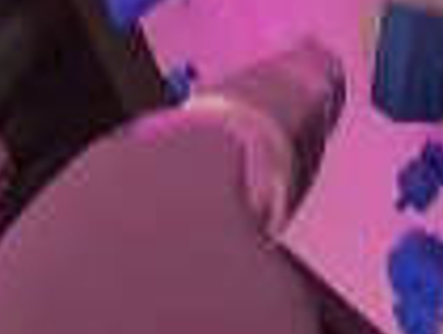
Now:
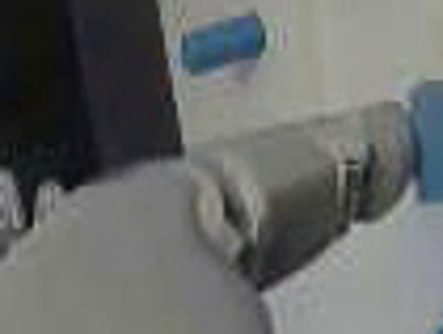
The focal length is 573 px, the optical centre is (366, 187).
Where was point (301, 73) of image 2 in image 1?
[235, 6]
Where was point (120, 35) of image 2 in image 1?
out of view
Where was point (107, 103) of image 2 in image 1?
out of view
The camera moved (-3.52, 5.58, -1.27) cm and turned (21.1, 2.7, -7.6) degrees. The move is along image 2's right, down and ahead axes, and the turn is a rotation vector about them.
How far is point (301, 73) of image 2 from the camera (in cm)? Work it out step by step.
Match in image 1: (235, 6)
Lens distortion: too large to triangulate
Estimated depth ≈ 25.0 cm
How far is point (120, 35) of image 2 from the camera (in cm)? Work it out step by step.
Match in image 1: out of view, so can't triangulate
Estimated depth ≈ 45.4 cm
